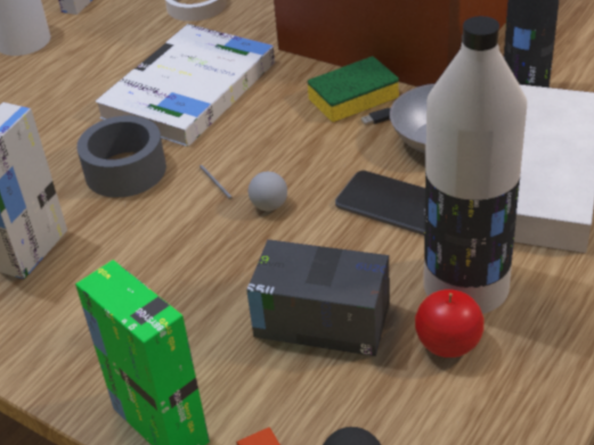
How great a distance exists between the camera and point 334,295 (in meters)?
0.945

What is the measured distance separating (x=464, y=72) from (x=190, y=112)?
0.499m

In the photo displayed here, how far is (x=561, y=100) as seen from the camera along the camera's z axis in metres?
1.197

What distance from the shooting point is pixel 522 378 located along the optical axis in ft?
3.099

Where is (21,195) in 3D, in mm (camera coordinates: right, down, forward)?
(-294, -29, 1050)

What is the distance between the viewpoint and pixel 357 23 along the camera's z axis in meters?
1.299

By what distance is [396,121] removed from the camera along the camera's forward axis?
121.3cm

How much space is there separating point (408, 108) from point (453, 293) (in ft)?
1.167

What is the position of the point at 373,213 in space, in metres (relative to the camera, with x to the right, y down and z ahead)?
(0.086, -0.010, 1.120)

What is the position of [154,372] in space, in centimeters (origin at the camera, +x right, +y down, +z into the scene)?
(-11.6, 12.2, 80.7)

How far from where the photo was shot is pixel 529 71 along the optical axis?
4.006 feet

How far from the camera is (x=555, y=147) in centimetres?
113.2

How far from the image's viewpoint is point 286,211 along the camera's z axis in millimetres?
1146

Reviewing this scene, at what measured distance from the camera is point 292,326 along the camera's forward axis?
977mm

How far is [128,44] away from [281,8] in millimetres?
246
